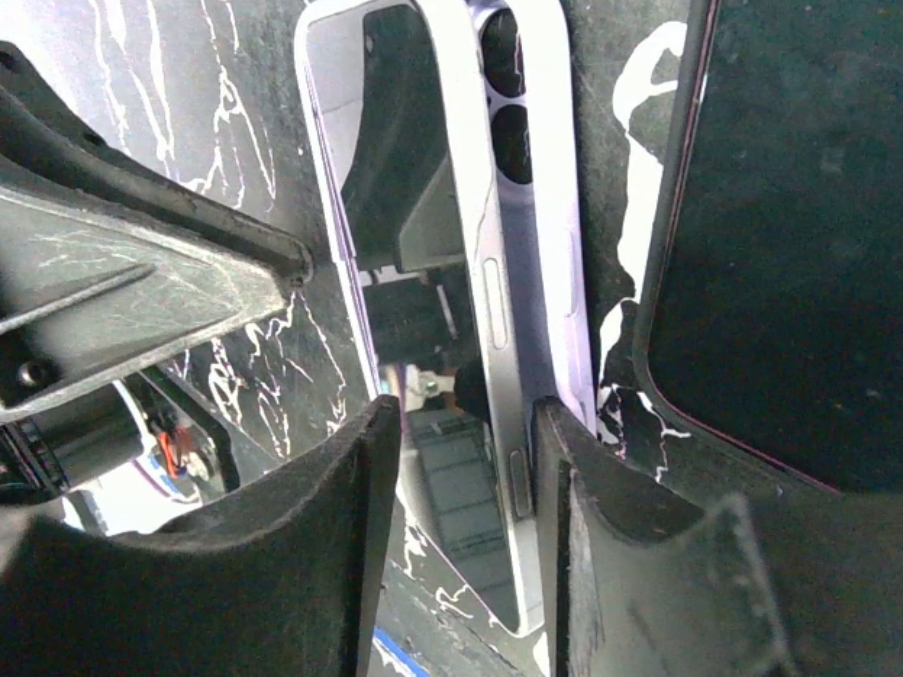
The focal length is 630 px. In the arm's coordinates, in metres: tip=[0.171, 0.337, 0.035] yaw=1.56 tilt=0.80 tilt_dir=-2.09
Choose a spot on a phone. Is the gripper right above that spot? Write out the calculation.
Phone: at (386, 45)
Where the gripper would land: (463, 409)
Gap right in the picture ≈ -0.017 m
Gap up in the picture ≈ 0.078 m
Picture right, in the arm's axes = (cos(yaw), sin(yaw)) = (cos(1.56), sin(1.56)) = (0.011, 1.000)
Picture up, in the arm's axes = (-sin(yaw), cos(yaw)) = (-1.000, 0.011)
Move = gap right * picture right + gap up * picture up = -0.017 * (0.011, 1.000) + 0.078 * (-1.000, 0.011) = (-0.078, -0.016) m
New position = tip + move = (0.171, 0.337) + (-0.078, -0.016) = (0.093, 0.321) m
Length of the move = sqrt((-0.078)^2 + (-0.016)^2) = 0.080 m
Lined up (within 0.02 m)? 0.080 >= 0.02, so no
